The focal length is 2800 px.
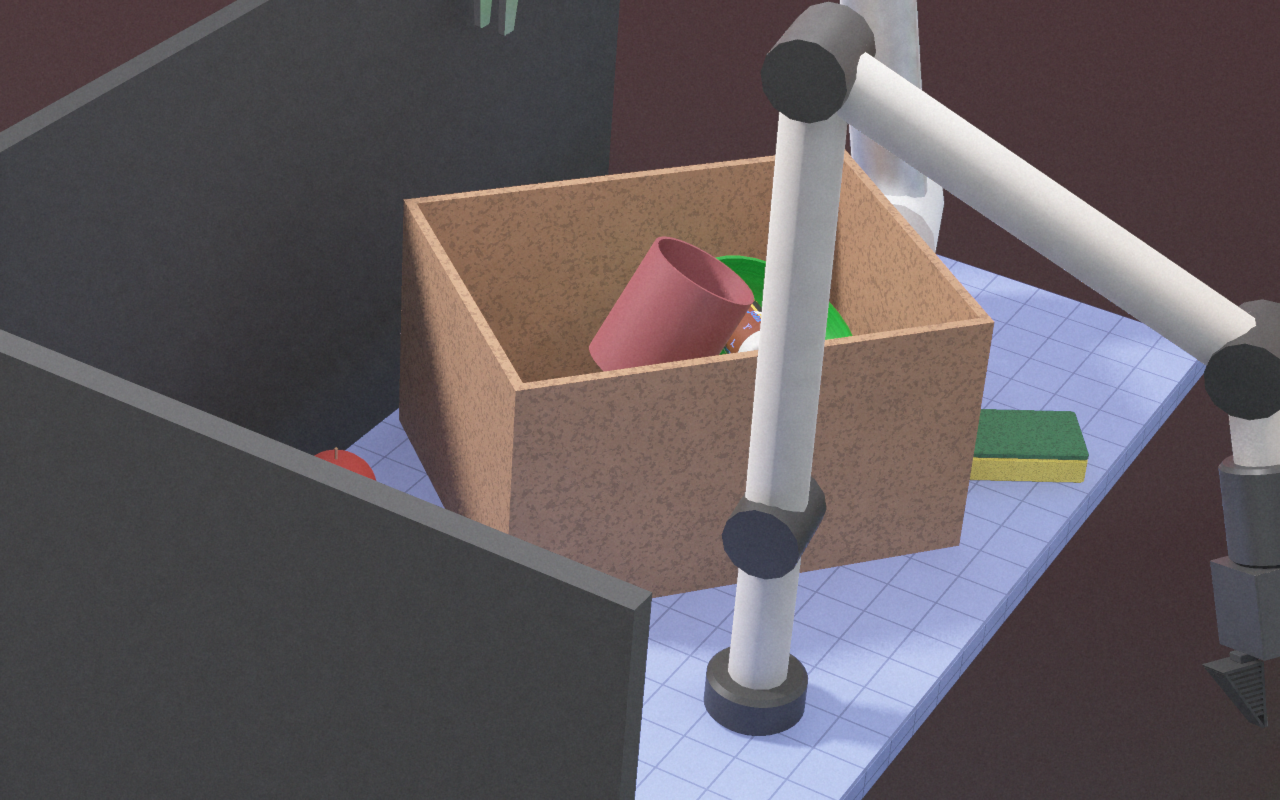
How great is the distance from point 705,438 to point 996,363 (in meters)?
0.496

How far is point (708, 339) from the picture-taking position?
217.9 centimetres

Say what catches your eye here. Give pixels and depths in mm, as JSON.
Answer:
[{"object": "sponge", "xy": [1029, 447], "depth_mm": 2416}]

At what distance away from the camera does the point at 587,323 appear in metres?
2.447

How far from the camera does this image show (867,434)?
88.07 inches

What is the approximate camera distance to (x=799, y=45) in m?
1.810

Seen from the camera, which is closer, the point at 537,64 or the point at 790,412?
the point at 790,412

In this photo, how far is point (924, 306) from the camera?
7.607ft

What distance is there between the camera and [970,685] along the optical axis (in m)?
3.236

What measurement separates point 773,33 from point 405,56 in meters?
2.235

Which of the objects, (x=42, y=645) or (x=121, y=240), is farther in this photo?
(x=121, y=240)

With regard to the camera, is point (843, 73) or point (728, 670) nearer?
point (843, 73)

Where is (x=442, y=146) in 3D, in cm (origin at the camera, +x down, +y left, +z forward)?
(-23.5, 18.3, 259.7)

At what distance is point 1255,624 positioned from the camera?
75.50 inches

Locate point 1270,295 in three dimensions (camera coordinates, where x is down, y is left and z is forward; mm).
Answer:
(-151, -910, 4035)

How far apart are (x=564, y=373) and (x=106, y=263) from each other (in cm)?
45.7

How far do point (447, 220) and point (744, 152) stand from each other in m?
1.998

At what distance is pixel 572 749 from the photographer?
1.629m
